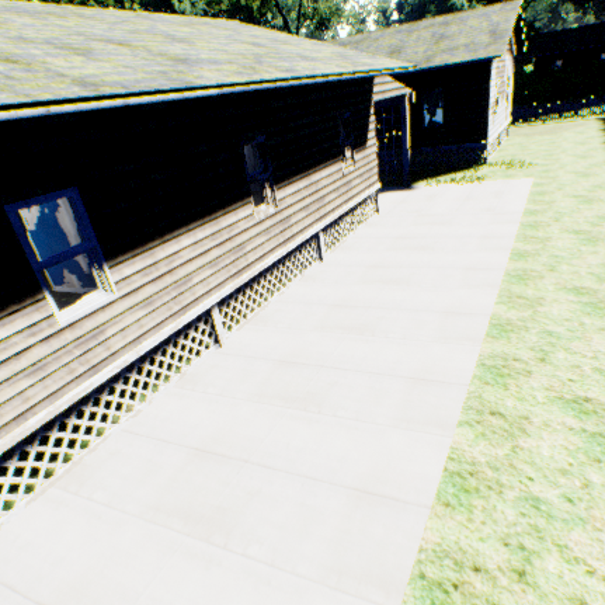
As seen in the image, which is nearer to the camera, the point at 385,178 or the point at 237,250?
the point at 237,250

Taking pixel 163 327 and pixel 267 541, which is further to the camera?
pixel 163 327

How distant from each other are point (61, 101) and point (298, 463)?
481cm

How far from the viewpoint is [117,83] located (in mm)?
5784

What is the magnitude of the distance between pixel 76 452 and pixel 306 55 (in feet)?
35.3

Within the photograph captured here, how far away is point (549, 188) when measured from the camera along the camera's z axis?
17.0m

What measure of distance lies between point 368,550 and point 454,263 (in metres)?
8.63

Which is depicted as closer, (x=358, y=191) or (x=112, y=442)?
(x=112, y=442)

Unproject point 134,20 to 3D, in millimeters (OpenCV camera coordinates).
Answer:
(-4074, -6753, 12060)

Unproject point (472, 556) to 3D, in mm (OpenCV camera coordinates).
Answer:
(1709, 2554, 4171)

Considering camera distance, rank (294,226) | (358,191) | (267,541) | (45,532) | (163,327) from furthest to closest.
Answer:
(358,191), (294,226), (163,327), (45,532), (267,541)

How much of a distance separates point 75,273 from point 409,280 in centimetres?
771

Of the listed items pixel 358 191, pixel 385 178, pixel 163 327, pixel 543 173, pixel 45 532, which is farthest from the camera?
pixel 385 178

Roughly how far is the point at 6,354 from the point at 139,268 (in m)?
2.37

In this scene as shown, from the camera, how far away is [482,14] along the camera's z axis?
24.1m

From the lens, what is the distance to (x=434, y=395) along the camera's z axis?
6682 millimetres

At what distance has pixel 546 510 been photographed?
4.53 m

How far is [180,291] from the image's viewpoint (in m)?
8.16

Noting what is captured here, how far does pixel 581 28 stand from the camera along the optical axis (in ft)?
195

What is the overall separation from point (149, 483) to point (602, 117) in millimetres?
38633

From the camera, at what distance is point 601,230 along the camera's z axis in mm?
12121

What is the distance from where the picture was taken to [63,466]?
630 centimetres

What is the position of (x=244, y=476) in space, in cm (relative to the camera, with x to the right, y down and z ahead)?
(-76, 231, 571)
